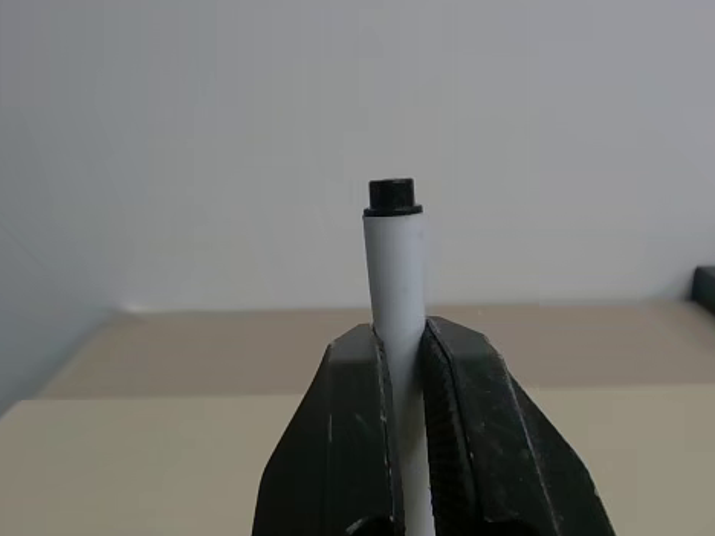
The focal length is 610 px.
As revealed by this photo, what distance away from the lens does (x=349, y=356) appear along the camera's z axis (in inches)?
3.34

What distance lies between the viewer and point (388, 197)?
9.0cm

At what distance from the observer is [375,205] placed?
0.302ft

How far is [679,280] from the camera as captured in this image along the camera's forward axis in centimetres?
72.2

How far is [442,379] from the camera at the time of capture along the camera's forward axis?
0.078 meters

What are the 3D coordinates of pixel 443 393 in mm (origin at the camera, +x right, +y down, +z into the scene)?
(11, 16, 76)

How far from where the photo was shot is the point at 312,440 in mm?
68

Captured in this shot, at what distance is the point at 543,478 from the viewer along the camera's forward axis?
0.063 m

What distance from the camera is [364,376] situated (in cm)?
7.9

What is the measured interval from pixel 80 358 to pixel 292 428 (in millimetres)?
613

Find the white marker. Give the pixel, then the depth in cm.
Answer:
(399, 370), 9.3 cm

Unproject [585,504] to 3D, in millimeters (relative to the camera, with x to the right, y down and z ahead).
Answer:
(23, 24, 61)
